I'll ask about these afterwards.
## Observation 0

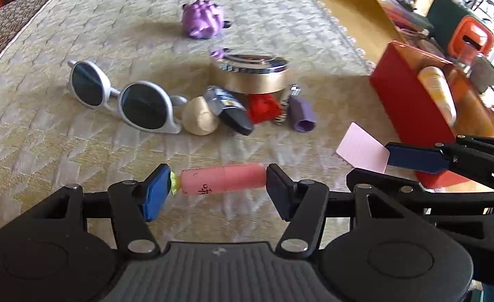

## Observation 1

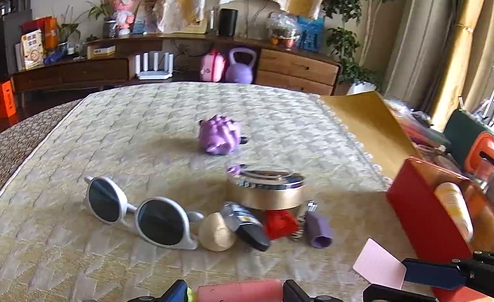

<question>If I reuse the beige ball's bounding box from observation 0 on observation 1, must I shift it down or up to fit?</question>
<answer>down</answer>
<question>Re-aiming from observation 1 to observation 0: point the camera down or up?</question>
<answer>down</answer>
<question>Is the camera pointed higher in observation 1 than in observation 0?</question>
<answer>yes</answer>
